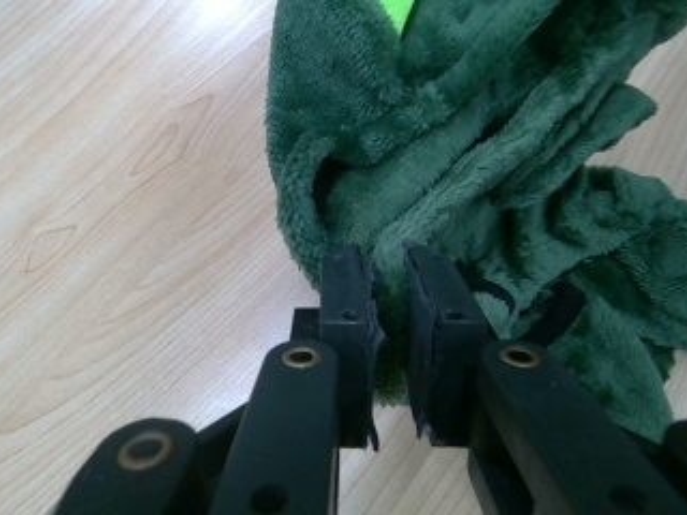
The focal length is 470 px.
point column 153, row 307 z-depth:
21 centimeters
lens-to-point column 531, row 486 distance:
5 centimeters
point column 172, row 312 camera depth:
21 centimeters
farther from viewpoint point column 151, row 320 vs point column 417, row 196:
point column 151, row 320
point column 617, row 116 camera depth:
14 centimeters
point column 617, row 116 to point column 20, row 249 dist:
26 centimeters
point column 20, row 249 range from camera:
23 centimeters
